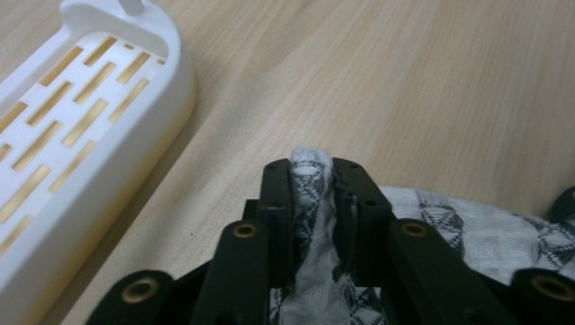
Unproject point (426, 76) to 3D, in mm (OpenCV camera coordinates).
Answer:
(63, -39, 133)

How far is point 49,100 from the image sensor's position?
11.3cm

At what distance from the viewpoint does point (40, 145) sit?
10.7 cm

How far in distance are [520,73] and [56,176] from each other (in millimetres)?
195

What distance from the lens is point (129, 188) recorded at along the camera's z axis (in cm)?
10.5

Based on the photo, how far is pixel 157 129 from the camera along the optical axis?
10.5 cm

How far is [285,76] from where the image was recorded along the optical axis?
13.2cm

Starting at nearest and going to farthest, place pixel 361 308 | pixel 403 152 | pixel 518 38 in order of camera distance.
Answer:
pixel 361 308
pixel 403 152
pixel 518 38

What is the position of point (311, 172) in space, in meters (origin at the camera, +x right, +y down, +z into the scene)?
(0.007, 0.003, 0.091)

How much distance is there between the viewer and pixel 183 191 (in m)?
0.113

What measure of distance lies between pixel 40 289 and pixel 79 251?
1.3cm

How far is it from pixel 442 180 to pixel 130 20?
0.444ft

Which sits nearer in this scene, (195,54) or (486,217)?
(486,217)

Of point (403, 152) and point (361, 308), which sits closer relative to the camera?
point (361, 308)

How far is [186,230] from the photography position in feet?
0.356

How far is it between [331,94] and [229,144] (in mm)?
49

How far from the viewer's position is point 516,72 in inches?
5.26

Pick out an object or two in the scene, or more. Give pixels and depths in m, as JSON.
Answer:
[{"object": "cloth", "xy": [308, 190], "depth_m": 0.089}]
